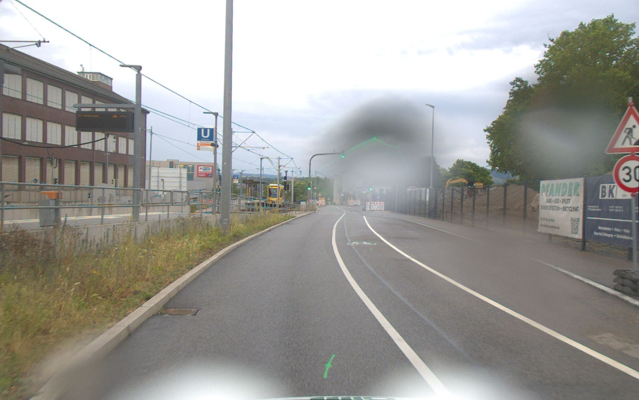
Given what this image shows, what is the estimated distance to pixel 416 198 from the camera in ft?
152

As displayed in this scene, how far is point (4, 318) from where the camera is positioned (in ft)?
18.6

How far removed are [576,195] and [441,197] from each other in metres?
20.3

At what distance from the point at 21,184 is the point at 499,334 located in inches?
354

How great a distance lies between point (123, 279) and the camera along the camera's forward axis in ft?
28.3

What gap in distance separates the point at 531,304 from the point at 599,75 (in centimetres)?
5839

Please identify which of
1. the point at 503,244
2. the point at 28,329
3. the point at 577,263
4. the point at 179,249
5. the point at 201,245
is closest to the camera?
the point at 28,329

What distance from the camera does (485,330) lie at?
6.17m

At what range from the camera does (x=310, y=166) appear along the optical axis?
6450cm

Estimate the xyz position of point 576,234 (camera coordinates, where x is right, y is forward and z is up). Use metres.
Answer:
(7.64, 16.31, -1.09)

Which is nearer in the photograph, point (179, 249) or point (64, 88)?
point (179, 249)

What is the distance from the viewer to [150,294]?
779 cm

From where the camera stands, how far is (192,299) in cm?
808

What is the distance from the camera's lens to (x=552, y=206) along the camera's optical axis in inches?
707

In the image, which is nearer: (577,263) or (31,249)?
(31,249)

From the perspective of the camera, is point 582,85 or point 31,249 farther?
point 582,85

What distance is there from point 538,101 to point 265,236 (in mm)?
51099

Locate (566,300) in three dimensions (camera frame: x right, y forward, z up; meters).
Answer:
(3.62, 8.04, -1.47)

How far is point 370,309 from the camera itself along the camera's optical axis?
742cm

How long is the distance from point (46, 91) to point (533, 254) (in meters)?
66.2

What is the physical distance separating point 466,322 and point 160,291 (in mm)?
4576

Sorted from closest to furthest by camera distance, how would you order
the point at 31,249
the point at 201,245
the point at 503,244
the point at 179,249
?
1. the point at 31,249
2. the point at 179,249
3. the point at 201,245
4. the point at 503,244

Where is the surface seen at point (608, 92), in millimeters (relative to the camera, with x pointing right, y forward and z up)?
(30562, 57948, 10648)
